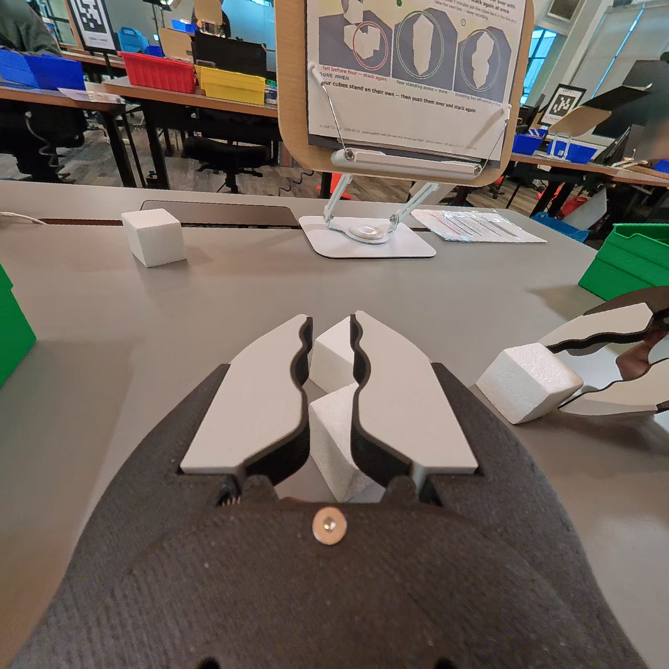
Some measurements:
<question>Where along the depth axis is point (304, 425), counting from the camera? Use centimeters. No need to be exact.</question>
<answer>Approximately 7cm.</answer>
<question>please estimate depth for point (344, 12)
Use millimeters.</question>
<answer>Approximately 298mm.</answer>
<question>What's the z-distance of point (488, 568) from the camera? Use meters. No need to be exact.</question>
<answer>Approximately 0.04m.</answer>
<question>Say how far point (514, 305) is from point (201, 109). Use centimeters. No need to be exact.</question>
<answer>Approximately 186cm.</answer>
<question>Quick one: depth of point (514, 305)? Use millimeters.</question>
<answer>Approximately 408mm.</answer>
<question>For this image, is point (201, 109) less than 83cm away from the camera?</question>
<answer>No.</answer>
